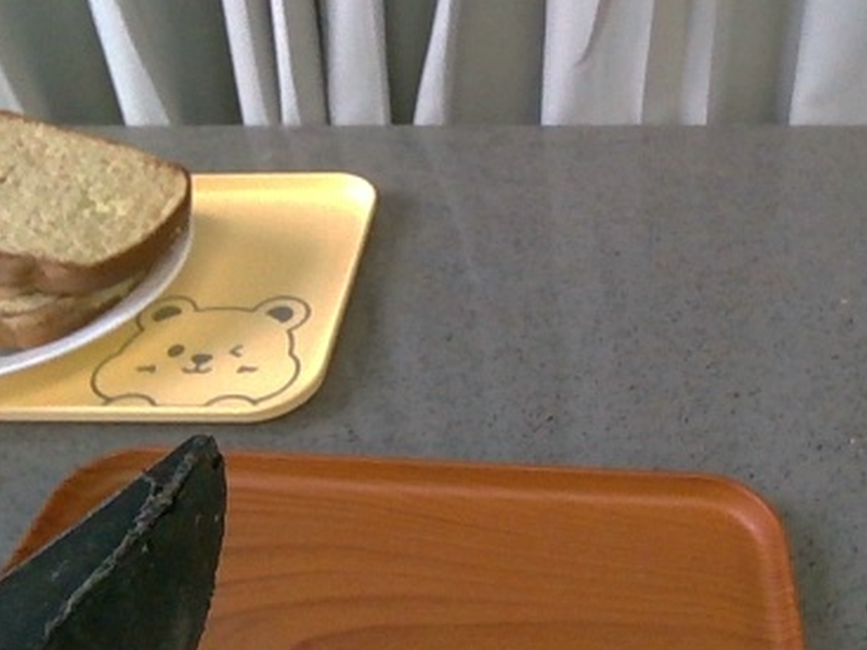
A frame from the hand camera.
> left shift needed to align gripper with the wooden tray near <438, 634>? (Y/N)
Y
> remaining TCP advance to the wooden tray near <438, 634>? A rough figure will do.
6 inches
